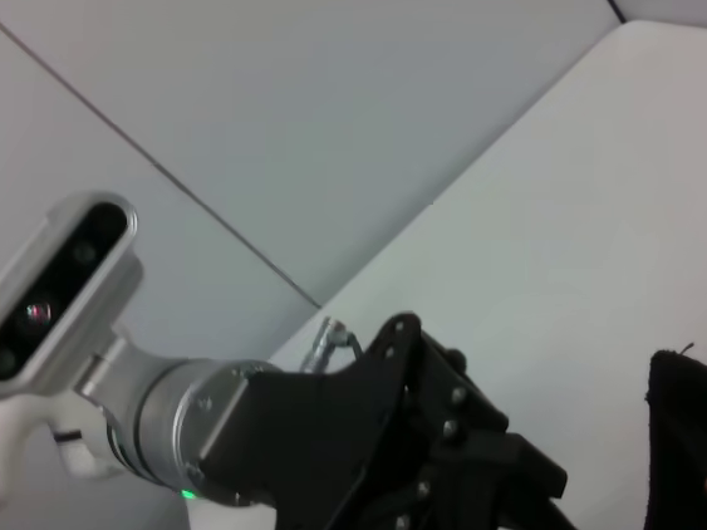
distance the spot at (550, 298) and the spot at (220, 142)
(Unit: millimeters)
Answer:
~316mm
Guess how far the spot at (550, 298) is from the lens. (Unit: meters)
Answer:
~0.542m
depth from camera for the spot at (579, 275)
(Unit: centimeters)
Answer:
~53.8cm
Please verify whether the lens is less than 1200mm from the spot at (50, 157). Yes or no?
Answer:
Yes
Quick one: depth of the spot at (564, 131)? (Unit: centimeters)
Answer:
~66.8cm
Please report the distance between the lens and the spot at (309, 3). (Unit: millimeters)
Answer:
~649mm
